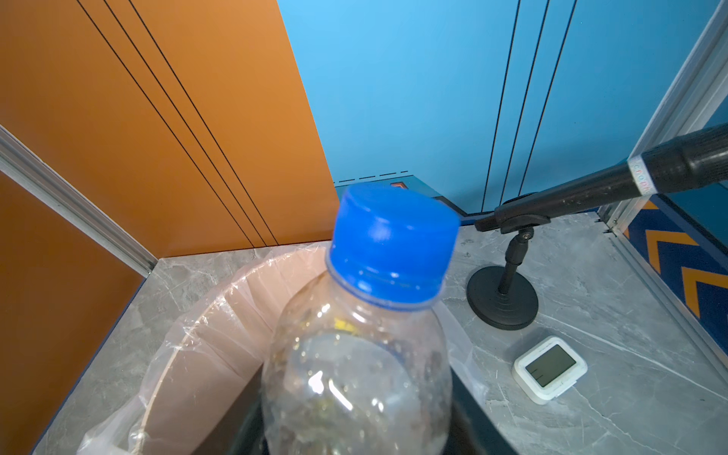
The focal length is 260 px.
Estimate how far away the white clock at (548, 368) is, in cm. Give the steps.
Actual span ≈ 9.2 cm
Edge pixels: (522, 389), (573, 350)
Apparent span = √((573 - 522)² + (389 - 350)²) = 64 px
Depth = focal length × actual span / apparent span = 260 × 9.2 / 64 = 37.4 cm
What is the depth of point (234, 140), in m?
0.50
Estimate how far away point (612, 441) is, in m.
0.33
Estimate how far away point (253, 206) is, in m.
0.61
